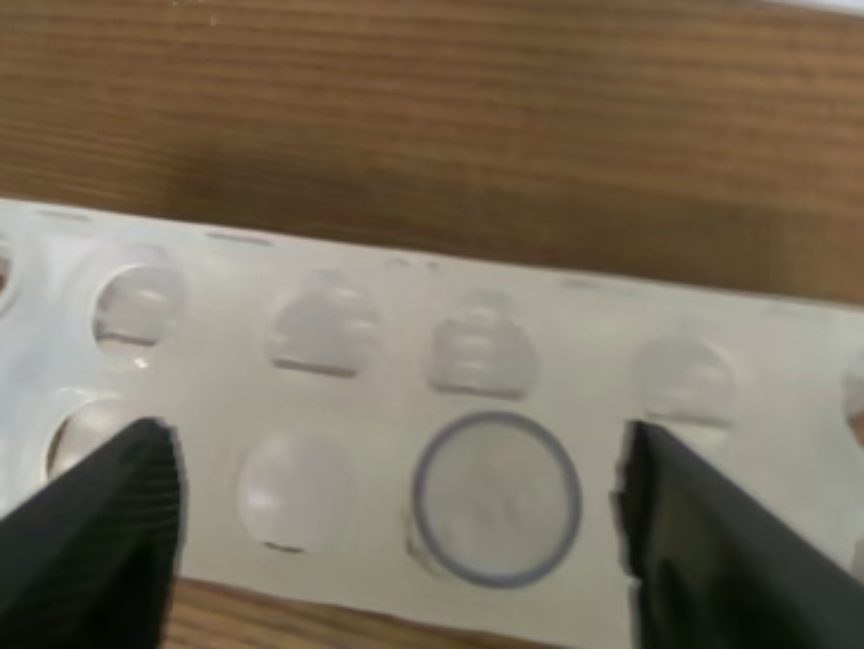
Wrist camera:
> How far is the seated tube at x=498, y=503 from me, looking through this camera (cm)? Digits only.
11.8
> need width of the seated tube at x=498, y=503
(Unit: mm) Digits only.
25
